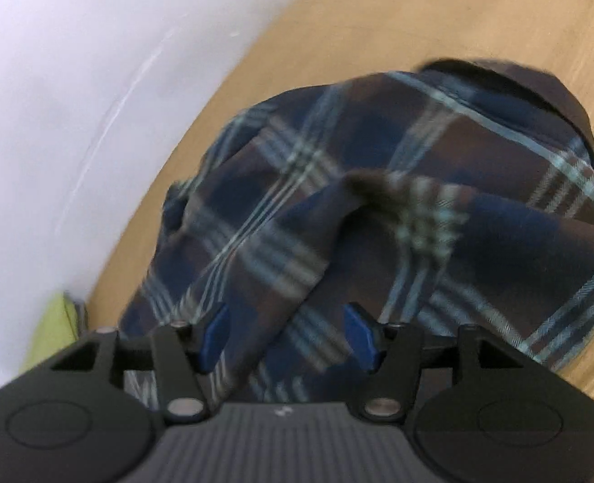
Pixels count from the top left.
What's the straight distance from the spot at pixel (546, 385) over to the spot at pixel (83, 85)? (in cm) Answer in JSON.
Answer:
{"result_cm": 77.2}
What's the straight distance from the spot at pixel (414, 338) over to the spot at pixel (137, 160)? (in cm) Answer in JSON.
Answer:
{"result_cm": 73.8}
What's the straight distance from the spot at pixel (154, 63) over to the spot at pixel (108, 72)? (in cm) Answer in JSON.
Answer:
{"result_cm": 9.8}
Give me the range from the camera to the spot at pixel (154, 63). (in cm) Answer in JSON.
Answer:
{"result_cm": 58.0}
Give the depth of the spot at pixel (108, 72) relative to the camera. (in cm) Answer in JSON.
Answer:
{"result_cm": 54.6}
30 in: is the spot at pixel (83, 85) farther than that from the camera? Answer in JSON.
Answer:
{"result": false}
